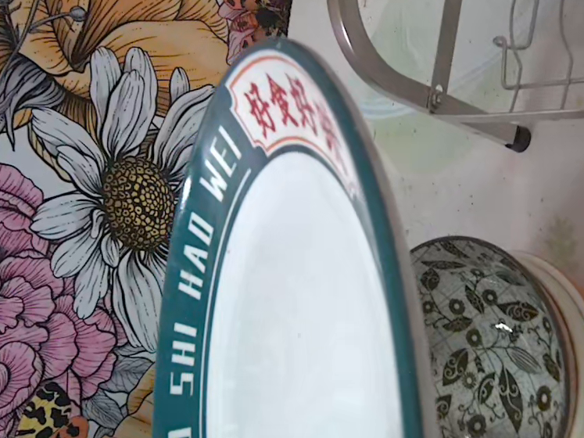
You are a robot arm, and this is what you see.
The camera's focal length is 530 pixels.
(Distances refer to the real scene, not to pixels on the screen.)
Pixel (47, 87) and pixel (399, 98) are 19.3 inches apart.
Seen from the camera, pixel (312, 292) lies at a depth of 6.3 inches.
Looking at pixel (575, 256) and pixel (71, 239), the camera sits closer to pixel (575, 256).
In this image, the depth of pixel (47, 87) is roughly 25.7 inches.
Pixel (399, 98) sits 10.9 inches from the camera.
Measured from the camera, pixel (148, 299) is 28.1 inches away.
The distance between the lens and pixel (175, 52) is 27.6 inches.
